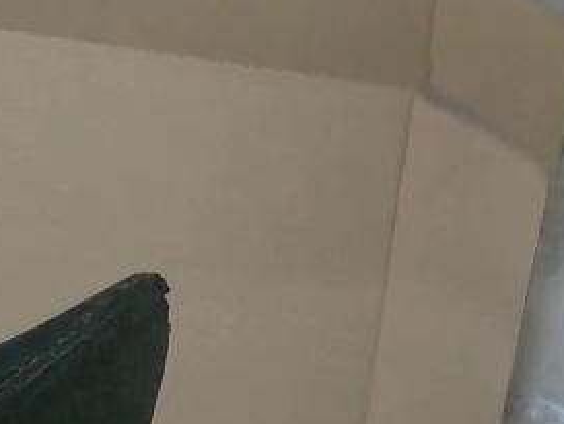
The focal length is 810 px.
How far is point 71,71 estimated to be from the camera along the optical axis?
318 mm

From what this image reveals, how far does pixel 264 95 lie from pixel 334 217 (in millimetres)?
53

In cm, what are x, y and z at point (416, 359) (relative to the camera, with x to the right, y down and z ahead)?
(5.1, 5.5, 30.3)

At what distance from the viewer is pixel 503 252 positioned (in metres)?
0.263

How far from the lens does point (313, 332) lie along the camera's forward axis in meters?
0.322

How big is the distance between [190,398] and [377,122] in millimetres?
136

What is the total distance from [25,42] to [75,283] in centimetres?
9.5

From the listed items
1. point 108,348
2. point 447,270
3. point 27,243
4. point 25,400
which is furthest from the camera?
point 27,243

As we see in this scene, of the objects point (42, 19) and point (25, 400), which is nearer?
point (25, 400)

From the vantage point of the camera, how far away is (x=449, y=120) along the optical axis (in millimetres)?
279

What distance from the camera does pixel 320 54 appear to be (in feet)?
0.976

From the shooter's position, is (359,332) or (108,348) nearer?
(108,348)

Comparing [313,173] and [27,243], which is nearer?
[313,173]

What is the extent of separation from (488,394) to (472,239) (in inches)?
2.16

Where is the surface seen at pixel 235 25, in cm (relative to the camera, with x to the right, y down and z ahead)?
(-1.6, -6.8, 29.8)

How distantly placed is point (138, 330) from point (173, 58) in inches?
7.47

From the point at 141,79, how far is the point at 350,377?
0.463ft

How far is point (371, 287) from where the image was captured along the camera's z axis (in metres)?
0.314

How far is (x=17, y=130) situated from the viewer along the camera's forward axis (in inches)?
12.85

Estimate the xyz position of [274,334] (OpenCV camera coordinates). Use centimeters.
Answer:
(-0.2, 4.8, 32.6)

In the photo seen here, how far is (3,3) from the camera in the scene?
312 millimetres

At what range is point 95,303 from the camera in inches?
5.11

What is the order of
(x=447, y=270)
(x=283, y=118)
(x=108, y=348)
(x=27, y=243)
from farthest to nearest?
(x=27, y=243) → (x=283, y=118) → (x=447, y=270) → (x=108, y=348)
